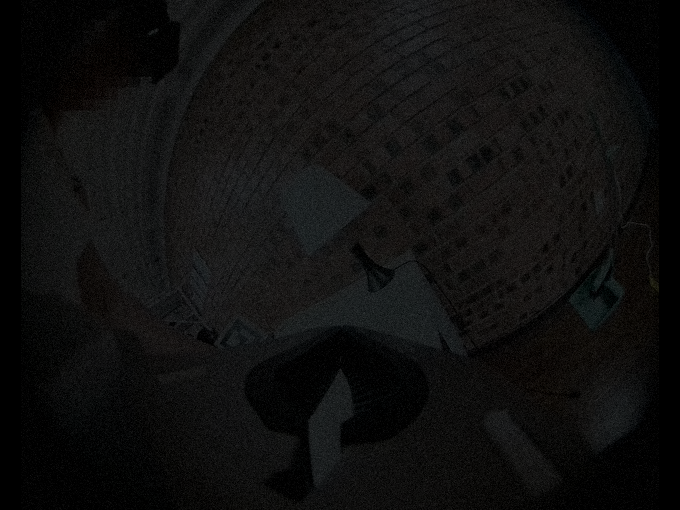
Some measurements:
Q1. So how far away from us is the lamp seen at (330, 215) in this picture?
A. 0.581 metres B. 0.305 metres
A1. B. 0.305 metres

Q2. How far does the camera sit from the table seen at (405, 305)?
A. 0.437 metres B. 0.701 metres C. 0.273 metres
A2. C. 0.273 metres

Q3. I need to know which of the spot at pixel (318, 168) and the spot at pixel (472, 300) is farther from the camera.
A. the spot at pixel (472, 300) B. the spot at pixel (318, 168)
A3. A. the spot at pixel (472, 300)

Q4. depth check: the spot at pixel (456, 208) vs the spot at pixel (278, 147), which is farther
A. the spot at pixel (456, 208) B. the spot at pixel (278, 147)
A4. B. the spot at pixel (278, 147)

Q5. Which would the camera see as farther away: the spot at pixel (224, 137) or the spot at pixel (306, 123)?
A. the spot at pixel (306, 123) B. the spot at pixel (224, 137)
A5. B. the spot at pixel (224, 137)

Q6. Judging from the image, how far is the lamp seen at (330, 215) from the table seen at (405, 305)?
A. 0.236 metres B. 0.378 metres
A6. A. 0.236 metres

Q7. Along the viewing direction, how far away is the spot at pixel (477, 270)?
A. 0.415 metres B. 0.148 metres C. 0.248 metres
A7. A. 0.415 metres

